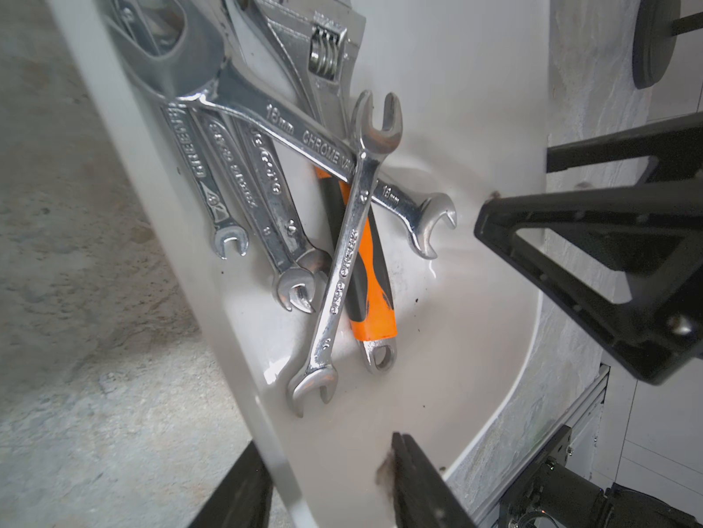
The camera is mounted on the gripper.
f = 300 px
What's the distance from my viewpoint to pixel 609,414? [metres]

0.594 metres

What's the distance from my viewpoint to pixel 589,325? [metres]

0.120 metres

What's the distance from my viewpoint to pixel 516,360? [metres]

0.173 metres

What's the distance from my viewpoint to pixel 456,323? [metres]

0.190 metres

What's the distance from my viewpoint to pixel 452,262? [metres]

0.194 metres

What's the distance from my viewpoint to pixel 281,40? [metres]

0.111 metres

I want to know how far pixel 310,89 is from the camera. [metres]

0.120 metres

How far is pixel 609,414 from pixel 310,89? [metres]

0.782 metres

